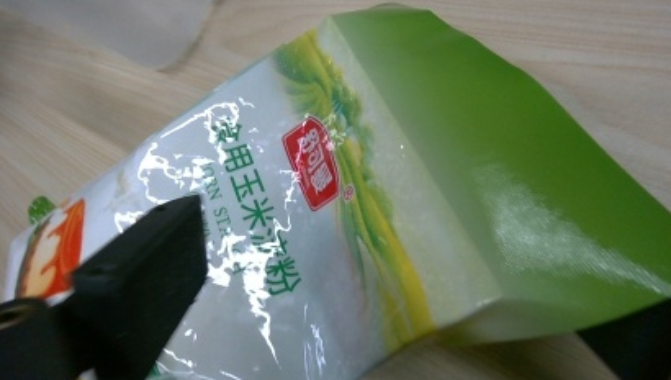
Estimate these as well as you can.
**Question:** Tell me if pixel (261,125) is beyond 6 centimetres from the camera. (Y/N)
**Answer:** Y

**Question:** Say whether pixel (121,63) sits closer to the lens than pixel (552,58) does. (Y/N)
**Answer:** N

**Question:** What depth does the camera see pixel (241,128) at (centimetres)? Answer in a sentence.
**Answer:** I'd estimate 13.3 centimetres.

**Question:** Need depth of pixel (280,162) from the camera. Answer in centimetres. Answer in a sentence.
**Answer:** It's 12.7 centimetres away.

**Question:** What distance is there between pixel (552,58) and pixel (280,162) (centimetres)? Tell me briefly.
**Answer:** 10.8 centimetres

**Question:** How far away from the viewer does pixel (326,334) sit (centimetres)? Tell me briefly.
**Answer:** Maybe 10.5 centimetres.

